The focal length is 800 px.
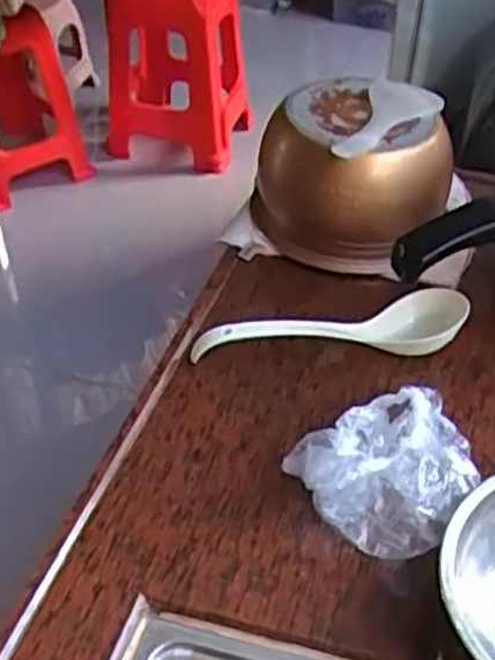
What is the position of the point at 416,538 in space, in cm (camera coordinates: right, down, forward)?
(11.7, 14.5, 53.5)

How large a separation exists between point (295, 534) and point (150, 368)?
7.621 feet

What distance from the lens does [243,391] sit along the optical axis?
66.6 cm

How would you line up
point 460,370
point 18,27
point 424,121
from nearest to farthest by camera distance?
point 460,370 → point 424,121 → point 18,27

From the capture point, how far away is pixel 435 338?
0.647m

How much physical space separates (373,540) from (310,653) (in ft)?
0.312

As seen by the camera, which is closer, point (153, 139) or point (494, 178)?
point (494, 178)

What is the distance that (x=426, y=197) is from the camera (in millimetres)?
730

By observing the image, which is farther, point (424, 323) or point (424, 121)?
point (424, 121)

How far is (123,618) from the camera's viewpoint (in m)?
0.495

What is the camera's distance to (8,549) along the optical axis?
254.3 centimetres

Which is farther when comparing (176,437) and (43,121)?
(43,121)

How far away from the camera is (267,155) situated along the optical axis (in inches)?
32.22

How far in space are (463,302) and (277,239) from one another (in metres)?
0.215

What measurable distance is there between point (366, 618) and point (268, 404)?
19.3 centimetres

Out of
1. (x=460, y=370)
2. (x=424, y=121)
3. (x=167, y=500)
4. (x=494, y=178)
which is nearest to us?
(x=167, y=500)

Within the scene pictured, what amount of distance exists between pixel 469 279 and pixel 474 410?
161 mm

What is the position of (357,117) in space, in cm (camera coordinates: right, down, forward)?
(10.5, -20.0, 77.3)

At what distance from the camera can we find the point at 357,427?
0.541 m

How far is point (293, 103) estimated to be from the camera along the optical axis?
2.565ft

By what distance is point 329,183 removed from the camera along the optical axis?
2.404 feet

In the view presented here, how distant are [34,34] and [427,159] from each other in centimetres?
188.3

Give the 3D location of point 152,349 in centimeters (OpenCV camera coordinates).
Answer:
(-32.9, 7.1, 284.2)
